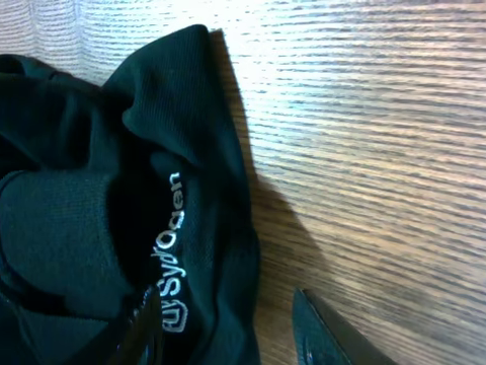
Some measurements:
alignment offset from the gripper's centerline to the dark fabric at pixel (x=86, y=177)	47 mm left, then 29 mm up
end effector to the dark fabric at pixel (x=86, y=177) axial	23 mm
